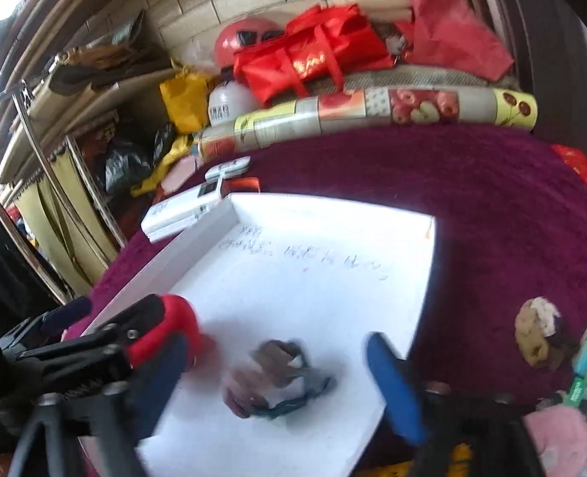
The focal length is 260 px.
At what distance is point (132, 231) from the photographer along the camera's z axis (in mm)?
993

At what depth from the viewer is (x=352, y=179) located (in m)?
0.37

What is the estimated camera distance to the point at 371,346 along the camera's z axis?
0.10 metres

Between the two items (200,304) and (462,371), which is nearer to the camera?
(462,371)

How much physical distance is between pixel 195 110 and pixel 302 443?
940 mm

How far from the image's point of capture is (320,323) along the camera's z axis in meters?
0.20

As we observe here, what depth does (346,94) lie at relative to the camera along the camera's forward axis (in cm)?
51.6

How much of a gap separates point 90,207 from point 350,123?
99.0 centimetres

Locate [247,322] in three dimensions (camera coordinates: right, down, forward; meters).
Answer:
(-0.039, 0.071, 0.212)

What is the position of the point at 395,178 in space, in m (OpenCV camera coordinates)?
(0.144, -0.086, 0.341)

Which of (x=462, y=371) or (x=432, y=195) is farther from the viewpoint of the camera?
(x=432, y=195)

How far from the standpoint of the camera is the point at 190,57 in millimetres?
706

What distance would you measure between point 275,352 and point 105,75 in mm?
912

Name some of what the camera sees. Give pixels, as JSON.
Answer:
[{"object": "grey-brown knotted rope toy", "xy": [275, 376]}]

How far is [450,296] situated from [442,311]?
0.02 m

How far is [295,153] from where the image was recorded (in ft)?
1.66

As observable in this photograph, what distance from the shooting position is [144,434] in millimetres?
53

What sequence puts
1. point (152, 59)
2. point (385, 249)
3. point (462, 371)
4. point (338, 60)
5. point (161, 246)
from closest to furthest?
point (462, 371) < point (385, 249) < point (161, 246) < point (338, 60) < point (152, 59)
